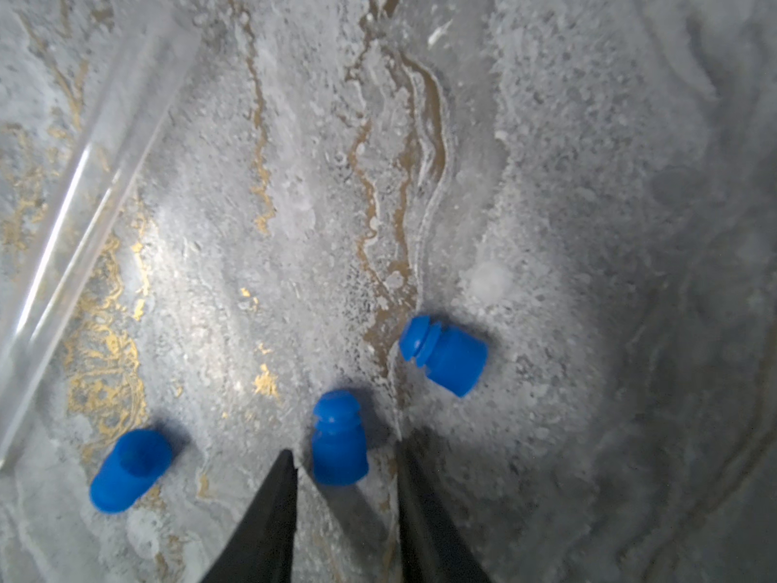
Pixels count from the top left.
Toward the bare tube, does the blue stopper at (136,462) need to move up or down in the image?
up
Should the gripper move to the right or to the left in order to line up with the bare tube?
left
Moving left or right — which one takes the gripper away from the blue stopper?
right
